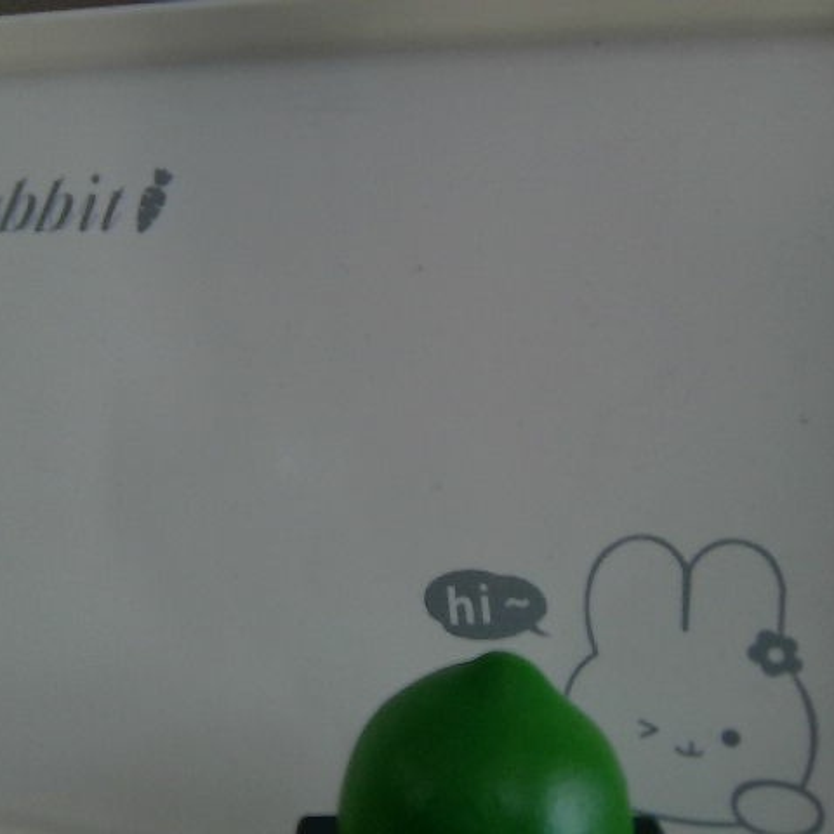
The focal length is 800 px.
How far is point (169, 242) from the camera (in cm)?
21.0
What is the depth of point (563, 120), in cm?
18.9
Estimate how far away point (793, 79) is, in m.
0.178
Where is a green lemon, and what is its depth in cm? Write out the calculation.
Position in the image: (476, 751)
Opposite edges: (357, 742), (607, 742)
Span in the image = 607 − 357 = 250 px
Actual span ≈ 3.9 cm
Depth = focal length × actual span / span in the image = 800 × 3.9 / 250 = 12.5 cm
